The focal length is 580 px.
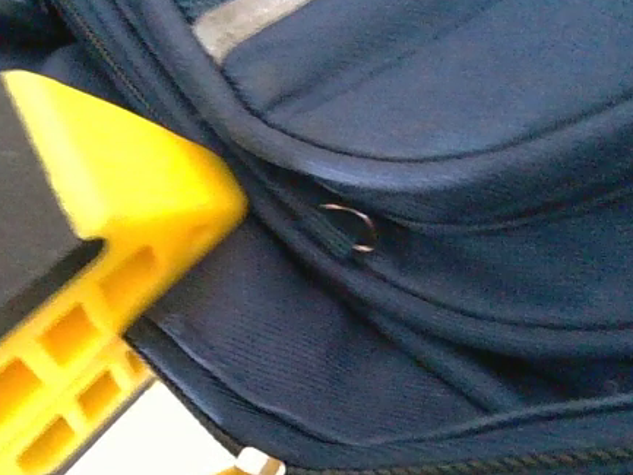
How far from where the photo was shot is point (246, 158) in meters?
0.091

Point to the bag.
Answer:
[468,215]

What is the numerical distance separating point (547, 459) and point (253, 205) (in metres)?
0.057

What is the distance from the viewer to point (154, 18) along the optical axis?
92 mm

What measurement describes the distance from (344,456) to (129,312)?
3.8cm

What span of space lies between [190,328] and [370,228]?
30 millimetres

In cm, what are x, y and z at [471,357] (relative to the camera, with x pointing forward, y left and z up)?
(7.9, -2.1, -1.6)

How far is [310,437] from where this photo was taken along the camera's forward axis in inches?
2.89

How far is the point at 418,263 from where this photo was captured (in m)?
0.083

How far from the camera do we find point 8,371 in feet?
0.238

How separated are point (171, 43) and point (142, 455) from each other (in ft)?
0.499

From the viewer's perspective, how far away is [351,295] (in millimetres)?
86

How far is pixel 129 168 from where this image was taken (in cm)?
8.2

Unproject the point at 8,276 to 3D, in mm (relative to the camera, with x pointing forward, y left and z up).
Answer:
(66, 37, -5)

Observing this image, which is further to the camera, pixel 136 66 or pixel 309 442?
pixel 136 66

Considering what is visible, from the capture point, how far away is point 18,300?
0.214ft
